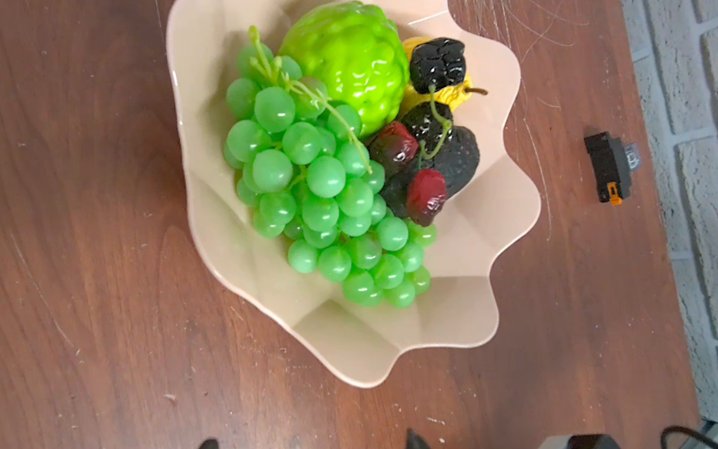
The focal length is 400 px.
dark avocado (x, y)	(458, 159)
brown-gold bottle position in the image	not visible
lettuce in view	false
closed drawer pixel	not in frame
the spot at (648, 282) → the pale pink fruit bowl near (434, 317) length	41 centimeters
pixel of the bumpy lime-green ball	(347, 67)
